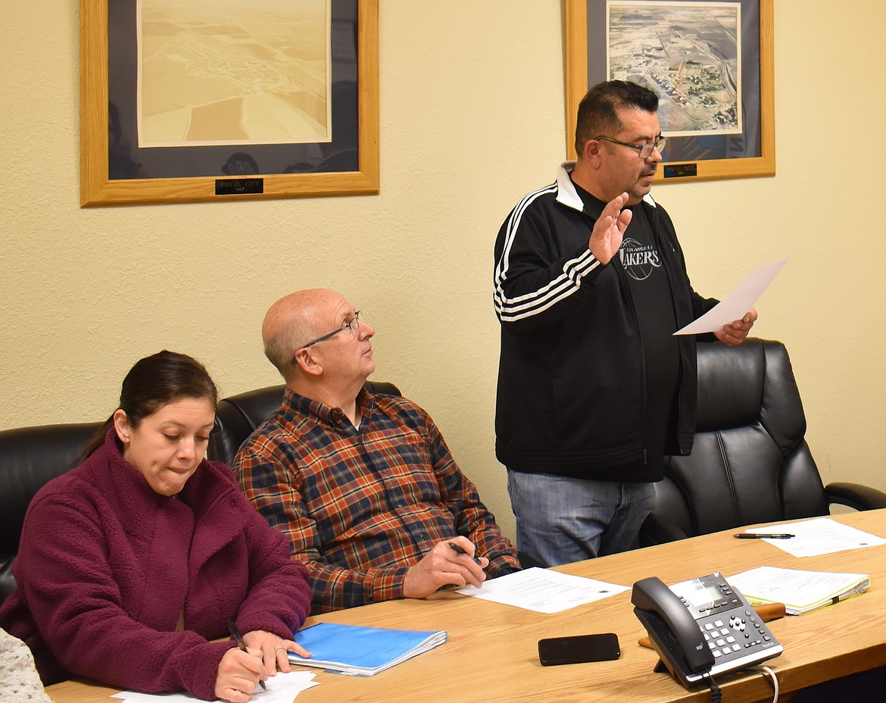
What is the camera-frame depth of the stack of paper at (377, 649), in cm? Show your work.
Edges: (297, 632), (445, 643)
Real size across the view ~ 33.6 cm
Size in the image = sqrt((445 - 297)**2 + (643 - 632)**2) = 148 px
Focal length ~ 2120 px
Depth = focal length * real size / size in the image = 2120 * 33.6 / 148 = 481.3 cm
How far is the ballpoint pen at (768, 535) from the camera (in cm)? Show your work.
Edges: (734, 535), (795, 535)
Real size across the view ~ 15.7 cm
Size in the image = 795 - 734 = 61 px
Depth = focal length * real size / size in the image = 2120 * 15.7 / 61 = 545.6 cm
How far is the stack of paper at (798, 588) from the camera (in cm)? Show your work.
Edges: (726, 578), (867, 589)
Real size across the view ~ 33.5 cm
Size in the image = sqrt((867 - 726)**2 + (589 - 578)**2) = 141 px
Depth = focal length * real size / size in the image = 2120 * 33.5 / 141 = 503.7 cm
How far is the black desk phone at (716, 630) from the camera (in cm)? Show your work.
Edges: (645, 578), (704, 684)
Real size across the view ~ 26.7 cm
Size in the image = sqrt((704 - 645)**2 + (684 - 578)**2) = 121 px
Depth = focal length * real size / size in the image = 2120 * 26.7 / 121 = 467.8 cm
